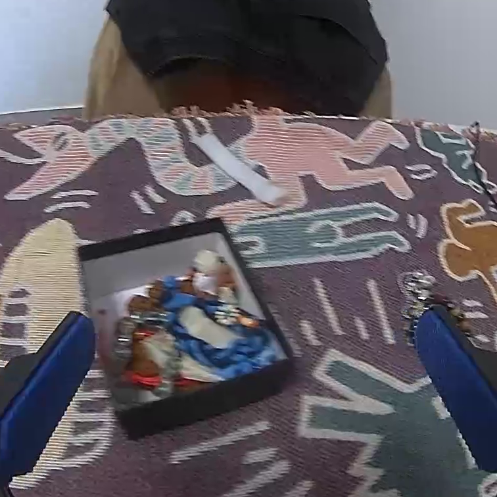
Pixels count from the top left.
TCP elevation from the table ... 15 centimetres
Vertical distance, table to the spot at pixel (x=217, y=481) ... 0 centimetres
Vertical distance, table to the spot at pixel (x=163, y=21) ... 8 centimetres
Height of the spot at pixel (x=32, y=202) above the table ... 0 centimetres
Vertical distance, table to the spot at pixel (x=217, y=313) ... 4 centimetres
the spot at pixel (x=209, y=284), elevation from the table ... 3 centimetres
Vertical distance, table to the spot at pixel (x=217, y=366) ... 3 centimetres
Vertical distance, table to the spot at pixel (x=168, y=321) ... 3 centimetres
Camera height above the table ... 26 centimetres
